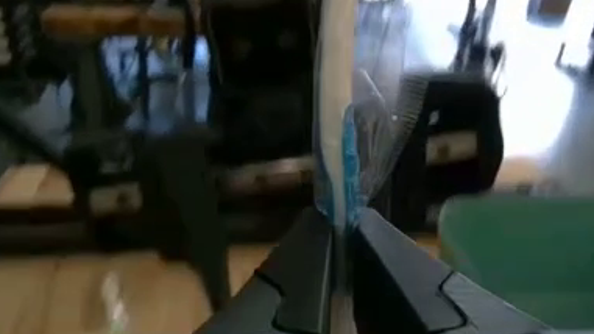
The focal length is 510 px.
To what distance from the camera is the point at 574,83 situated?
367.5 cm

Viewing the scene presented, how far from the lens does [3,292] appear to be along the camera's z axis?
1.618ft

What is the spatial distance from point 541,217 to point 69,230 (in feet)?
1.59

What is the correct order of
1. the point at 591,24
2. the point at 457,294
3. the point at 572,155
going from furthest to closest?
1. the point at 591,24
2. the point at 572,155
3. the point at 457,294

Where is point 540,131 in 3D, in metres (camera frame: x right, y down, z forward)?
(1.397, -0.202, 2.897)

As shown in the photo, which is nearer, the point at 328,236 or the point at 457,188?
the point at 328,236

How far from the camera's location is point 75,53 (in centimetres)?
151.9

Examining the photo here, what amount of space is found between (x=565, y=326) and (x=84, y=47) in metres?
1.44

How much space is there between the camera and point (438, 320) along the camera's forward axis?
0.06m

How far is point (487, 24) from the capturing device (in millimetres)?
3611

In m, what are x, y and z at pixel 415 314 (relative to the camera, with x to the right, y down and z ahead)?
(0.015, 0.019, 0.066)

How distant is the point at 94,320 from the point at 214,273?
1.182 feet

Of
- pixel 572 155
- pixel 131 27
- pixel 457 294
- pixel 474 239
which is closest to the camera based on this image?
pixel 457 294

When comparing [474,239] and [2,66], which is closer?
[474,239]

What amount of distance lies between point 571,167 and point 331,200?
9.175 feet

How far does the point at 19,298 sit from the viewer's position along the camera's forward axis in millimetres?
486

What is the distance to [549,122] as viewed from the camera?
9.899ft

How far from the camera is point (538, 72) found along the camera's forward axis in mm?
3855

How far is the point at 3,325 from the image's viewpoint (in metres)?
0.46

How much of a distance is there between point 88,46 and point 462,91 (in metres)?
1.50

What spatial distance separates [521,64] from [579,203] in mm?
3772

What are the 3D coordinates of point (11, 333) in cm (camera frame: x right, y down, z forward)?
(-25.0, 14.5, 45.1)

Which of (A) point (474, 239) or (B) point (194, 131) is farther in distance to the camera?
(A) point (474, 239)
